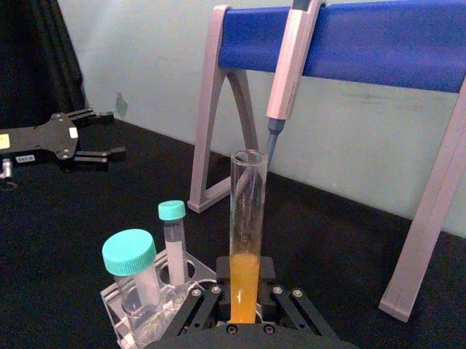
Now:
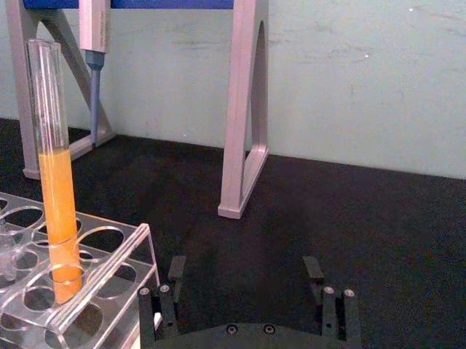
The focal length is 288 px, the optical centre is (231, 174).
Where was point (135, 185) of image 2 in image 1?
[284, 240]
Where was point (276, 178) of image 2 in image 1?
[451, 270]
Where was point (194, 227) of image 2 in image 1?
[351, 316]
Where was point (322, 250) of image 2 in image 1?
out of view
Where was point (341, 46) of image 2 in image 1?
out of view
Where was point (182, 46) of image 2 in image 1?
[353, 98]
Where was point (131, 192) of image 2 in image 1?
[281, 248]
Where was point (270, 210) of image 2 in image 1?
[447, 320]
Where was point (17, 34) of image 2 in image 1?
[207, 89]
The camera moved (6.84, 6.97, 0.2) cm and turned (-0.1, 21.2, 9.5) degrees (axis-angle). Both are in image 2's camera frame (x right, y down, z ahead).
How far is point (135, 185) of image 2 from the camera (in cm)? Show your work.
In image 1: (284, 240)
Lens distortion: small
Without the rotation = (284, 240) rotated by (0.1, -21.2, -9.5) degrees = (187, 238)
Parallax in y = 238 - 185 = 53 px
Pixels from centre = 238 - 174 = 64 px
Depth = (focal length * move down - pixels from centre * move ahead) / parallax = (288 * 6.97 - 64 * 0.2) / 53 = (2007.36 - 12.8) / 53 = 1994.56 / 53 = 37.6 cm
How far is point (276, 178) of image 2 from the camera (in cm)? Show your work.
In image 1: (451, 270)
Lens distortion: small
Without the rotation = (451, 270) rotated by (0.1, -21.2, -9.5) degrees = (325, 229)
Parallax in y = 229 - 178 = 51 px
Pixels from centre = 229 - 174 = 55 px
Depth = (focal length * move down - pixels from centre * move ahead) / parallax = (288 * 6.97 - 55 * 0.2) / 51 = (2007.36 - 11) / 51 = 1996.36 / 51 = 39.1 cm
